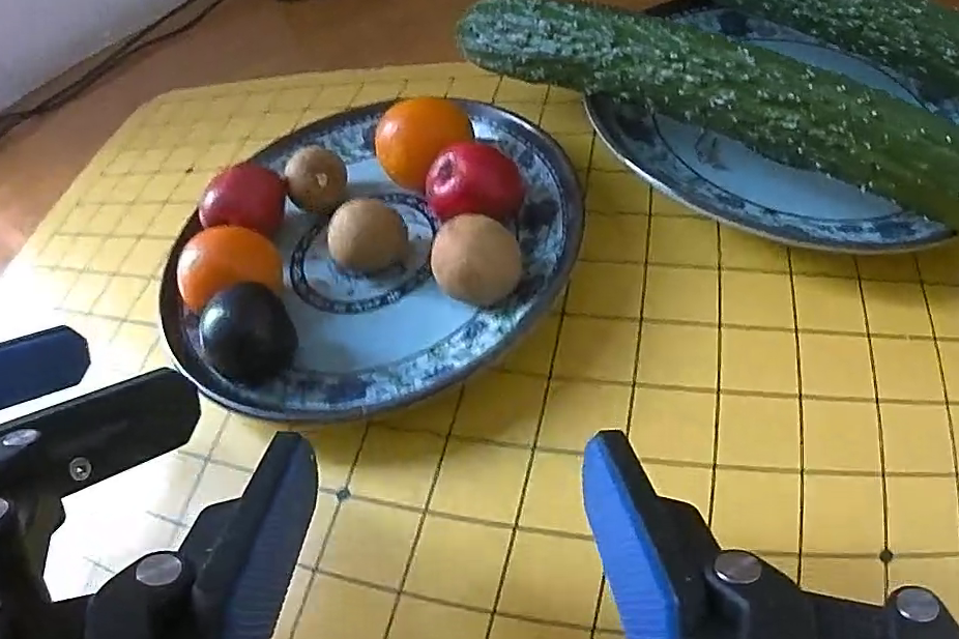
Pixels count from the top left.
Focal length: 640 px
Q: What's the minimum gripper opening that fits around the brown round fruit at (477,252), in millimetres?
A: That'd be about 27mm.
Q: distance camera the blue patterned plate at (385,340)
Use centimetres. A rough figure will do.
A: Close to 19cm.
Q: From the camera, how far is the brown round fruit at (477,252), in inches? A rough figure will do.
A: I'd estimate 7in.
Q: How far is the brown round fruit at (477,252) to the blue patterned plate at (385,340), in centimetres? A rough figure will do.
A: Somewhere around 4cm.
